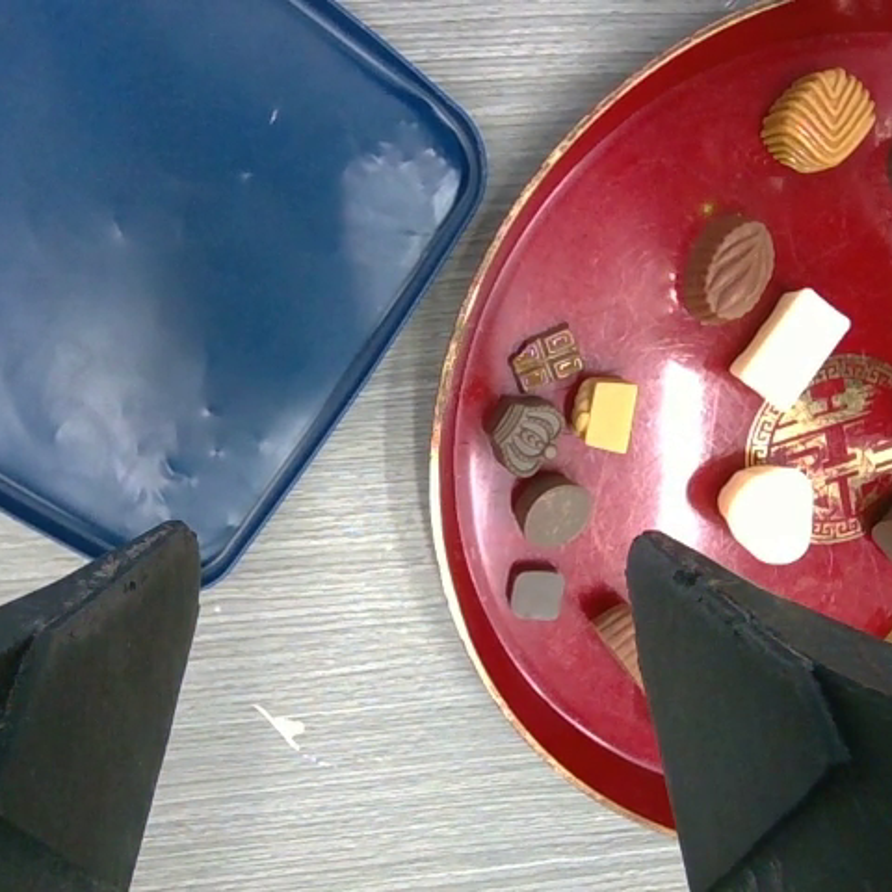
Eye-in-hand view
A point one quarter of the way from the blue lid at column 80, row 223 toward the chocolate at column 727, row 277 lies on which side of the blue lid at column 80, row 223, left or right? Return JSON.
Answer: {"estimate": "right"}
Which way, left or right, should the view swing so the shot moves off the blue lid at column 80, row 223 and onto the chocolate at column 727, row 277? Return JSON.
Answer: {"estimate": "right"}
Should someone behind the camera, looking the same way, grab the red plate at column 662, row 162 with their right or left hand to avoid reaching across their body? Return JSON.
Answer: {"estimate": "right"}
